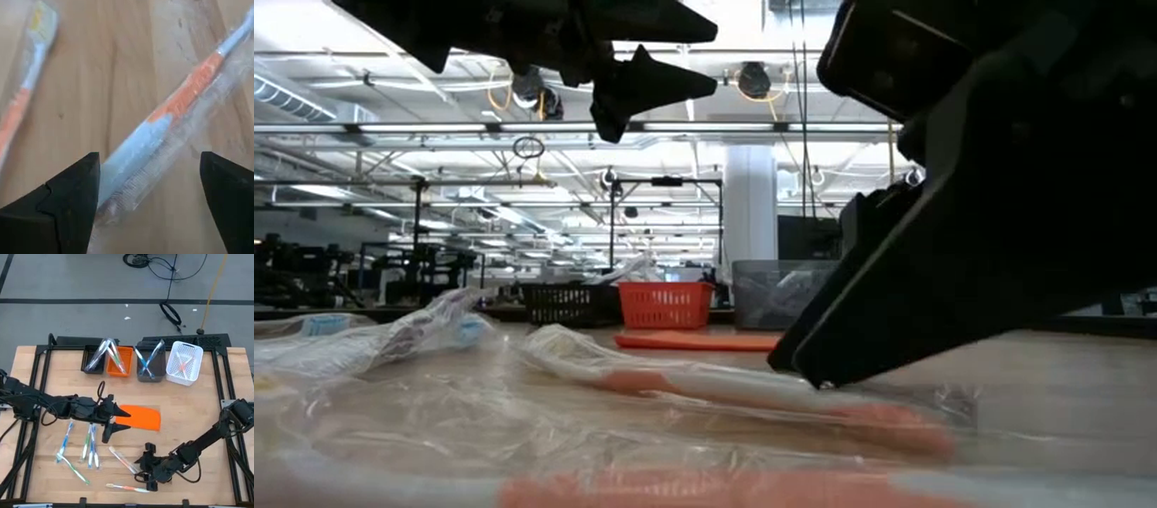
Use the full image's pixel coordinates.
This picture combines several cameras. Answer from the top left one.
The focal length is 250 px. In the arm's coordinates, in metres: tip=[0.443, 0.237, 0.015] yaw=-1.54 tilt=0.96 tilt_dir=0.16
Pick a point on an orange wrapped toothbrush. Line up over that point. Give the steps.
Orange wrapped toothbrush: at (187, 104)
Spot straight below the gripper: (151, 170)
Gap right in the image ≈ 0.021 m
Gap up in the image ≈ 0.034 m
Image right, in the arm's axes = (cos(yaw), sin(yaw)) = (cos(-1.54), sin(-1.54)) = (0.031, -1.000)
Image up, in the arm's axes = (-sin(yaw), cos(yaw)) = (1.000, 0.031)
Move = gap right × image right + gap up × image up = 0.021 × (0.031, -1.000) + 0.034 × (1.000, 0.031) = (0.035, -0.020) m
Goal = tip + move = (0.443, 0.237) + (0.035, -0.020) = (0.478, 0.217) m
Length of the move = √(0.035² + (-0.020)²) = 0.040 m
Lined up before the move (within 0.02 m)? 0.040 ≥ 0.02, so no
